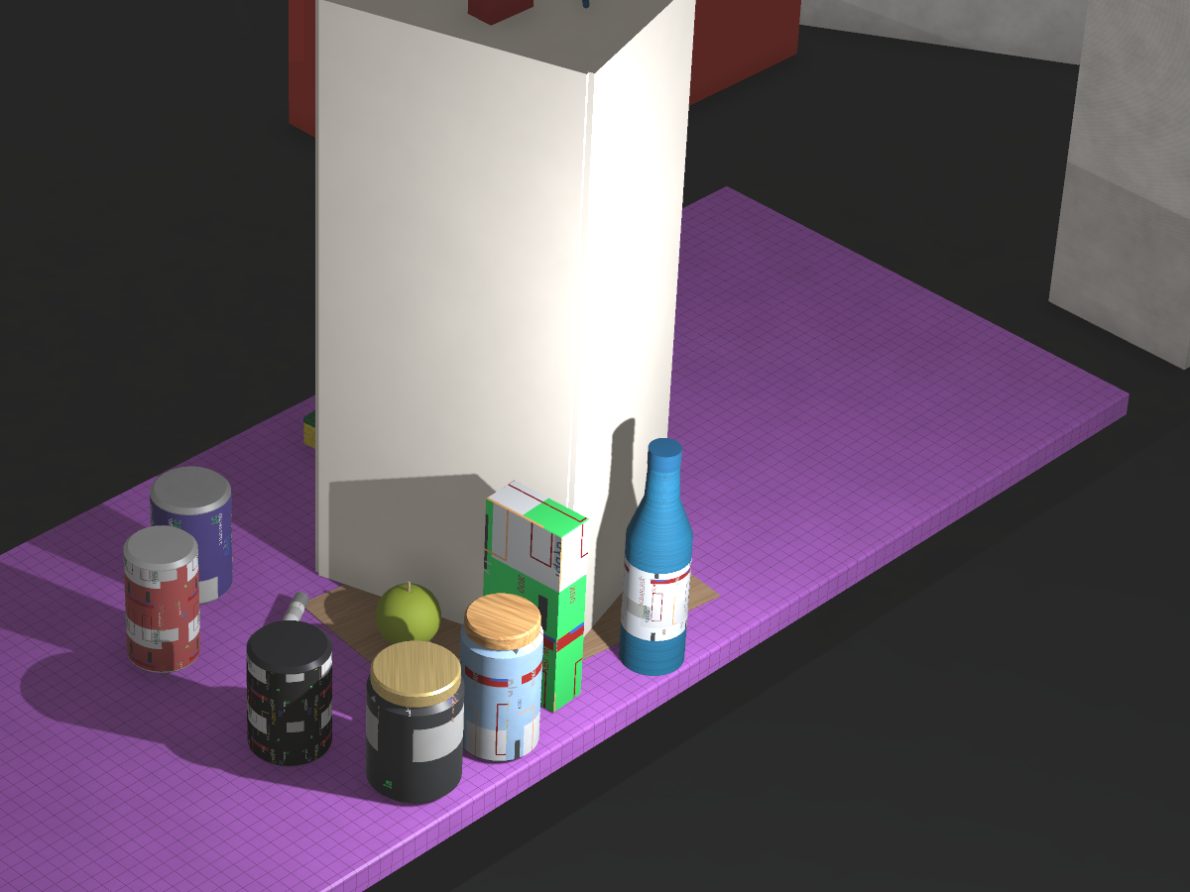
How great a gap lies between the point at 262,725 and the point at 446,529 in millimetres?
270

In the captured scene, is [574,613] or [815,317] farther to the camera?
[815,317]

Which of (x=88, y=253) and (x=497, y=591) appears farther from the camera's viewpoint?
(x=88, y=253)

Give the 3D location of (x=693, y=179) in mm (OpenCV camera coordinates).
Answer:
(144, -389, 5422)

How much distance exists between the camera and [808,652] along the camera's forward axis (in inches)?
177.31

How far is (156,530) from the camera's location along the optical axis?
3.305m

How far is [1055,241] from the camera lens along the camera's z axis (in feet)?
17.461

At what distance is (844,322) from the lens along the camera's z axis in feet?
12.678

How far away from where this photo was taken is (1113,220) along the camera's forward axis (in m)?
5.036

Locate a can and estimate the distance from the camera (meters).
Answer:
(201, 518), 3.361 meters

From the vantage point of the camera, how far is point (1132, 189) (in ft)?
16.369

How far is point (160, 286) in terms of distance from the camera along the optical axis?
5.121 meters

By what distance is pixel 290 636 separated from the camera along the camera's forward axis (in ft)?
10.519

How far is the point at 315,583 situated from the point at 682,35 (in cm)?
64.4

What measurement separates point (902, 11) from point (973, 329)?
6.545 ft

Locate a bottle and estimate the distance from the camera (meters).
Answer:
(656, 569), 3.293 meters

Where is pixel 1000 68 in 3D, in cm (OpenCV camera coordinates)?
(62.6, -58.3, 573.9)

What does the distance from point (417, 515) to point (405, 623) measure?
0.329 feet

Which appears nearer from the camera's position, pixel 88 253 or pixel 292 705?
pixel 292 705
